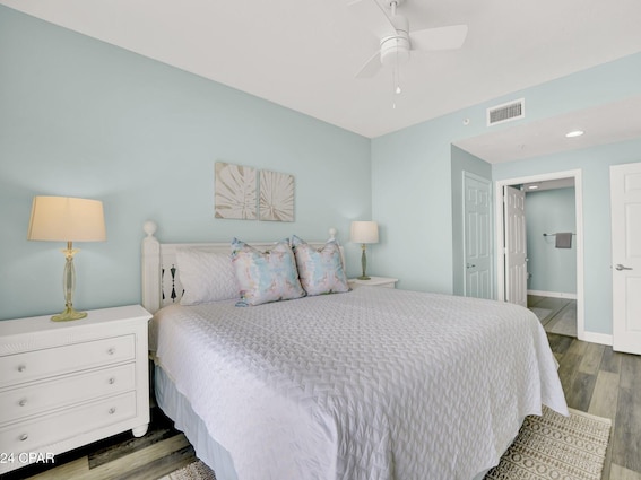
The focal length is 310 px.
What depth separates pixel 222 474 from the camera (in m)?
1.34

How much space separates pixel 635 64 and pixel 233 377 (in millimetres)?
3468

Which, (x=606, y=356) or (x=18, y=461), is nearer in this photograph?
(x=18, y=461)

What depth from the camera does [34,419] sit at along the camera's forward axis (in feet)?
5.39

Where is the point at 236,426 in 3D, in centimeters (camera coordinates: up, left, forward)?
(-65, 29, 109)

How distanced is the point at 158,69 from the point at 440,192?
292 cm

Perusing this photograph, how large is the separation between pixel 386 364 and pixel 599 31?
2.66 meters

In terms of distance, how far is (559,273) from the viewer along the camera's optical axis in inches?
243

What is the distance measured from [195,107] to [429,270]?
2.91m

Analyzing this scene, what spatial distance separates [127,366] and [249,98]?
2415mm

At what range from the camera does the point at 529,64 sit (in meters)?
2.41

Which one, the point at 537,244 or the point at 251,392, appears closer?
the point at 251,392

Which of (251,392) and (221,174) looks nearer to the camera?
(251,392)

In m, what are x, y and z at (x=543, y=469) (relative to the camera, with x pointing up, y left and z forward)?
(-1.17, -1.14, 1.52)

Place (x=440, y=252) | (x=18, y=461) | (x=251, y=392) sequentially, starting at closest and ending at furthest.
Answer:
(x=251, y=392) < (x=18, y=461) < (x=440, y=252)

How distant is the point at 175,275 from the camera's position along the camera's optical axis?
98.0 inches

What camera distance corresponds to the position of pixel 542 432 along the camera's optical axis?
1.82 metres

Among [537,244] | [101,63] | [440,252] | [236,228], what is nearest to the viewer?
[101,63]

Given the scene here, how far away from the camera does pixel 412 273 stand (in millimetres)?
3751

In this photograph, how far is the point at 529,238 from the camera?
6601 mm

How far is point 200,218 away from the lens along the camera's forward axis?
2.68 meters

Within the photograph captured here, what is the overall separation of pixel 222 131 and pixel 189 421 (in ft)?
7.38

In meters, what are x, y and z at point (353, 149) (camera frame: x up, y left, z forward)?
(1.17, -0.44, 3.98)
